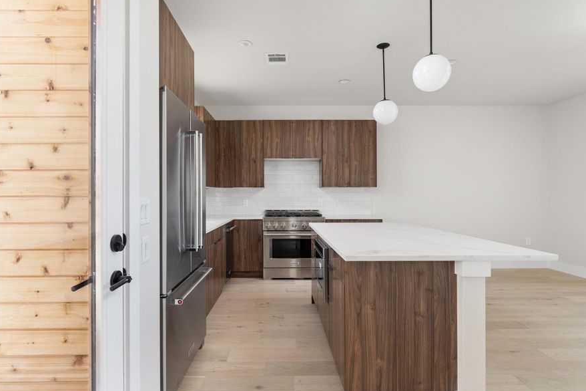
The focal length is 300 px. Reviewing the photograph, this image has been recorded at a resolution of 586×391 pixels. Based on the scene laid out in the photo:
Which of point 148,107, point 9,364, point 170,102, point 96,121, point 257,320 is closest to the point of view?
point 9,364

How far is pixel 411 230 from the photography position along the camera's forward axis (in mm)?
2714

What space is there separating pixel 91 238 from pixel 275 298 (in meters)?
2.95

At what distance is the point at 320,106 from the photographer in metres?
5.32

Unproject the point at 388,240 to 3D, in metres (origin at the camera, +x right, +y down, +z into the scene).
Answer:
(0.64, 0.30, 2.05)

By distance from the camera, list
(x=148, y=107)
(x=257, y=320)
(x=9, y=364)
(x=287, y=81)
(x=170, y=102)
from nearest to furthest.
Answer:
(x=9, y=364)
(x=148, y=107)
(x=170, y=102)
(x=257, y=320)
(x=287, y=81)

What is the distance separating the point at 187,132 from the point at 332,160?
3.13 metres

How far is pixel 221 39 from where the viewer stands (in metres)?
2.99

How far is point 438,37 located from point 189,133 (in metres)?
2.61

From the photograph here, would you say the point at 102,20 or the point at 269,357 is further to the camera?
the point at 269,357

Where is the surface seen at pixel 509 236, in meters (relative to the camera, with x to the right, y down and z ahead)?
(3.82, 0.73, 5.39)

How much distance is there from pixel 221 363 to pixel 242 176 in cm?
302

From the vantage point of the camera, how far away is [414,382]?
1.73 metres

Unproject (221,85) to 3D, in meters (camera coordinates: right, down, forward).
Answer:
(-1.01, -1.54, 4.27)

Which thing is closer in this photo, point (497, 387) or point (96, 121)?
point (96, 121)

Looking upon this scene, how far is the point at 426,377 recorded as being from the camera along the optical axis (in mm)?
1739

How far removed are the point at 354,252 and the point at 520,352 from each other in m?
1.93

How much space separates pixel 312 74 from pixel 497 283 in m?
3.90

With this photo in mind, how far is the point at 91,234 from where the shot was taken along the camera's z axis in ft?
3.45

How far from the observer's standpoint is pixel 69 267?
0.95 meters

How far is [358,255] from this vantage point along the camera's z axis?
1606 millimetres

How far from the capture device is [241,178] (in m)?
4.85

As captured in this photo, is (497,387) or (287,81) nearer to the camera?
(497,387)
